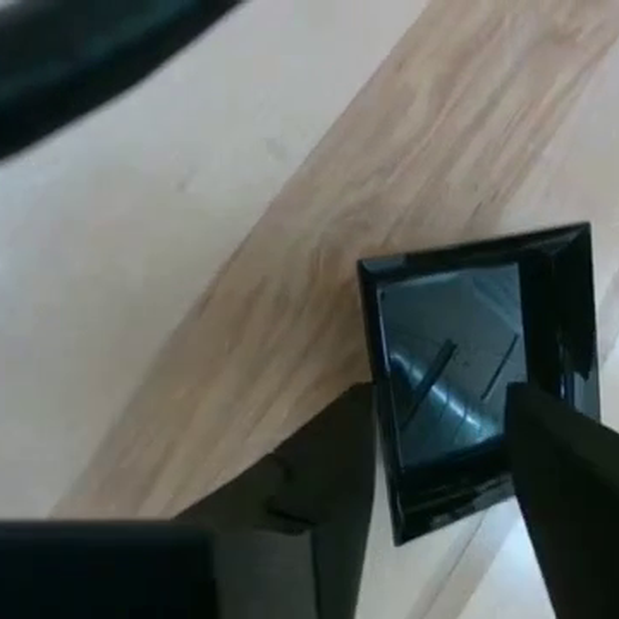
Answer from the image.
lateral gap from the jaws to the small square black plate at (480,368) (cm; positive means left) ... -1.0
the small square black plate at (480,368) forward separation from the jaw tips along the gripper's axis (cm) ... 2.3
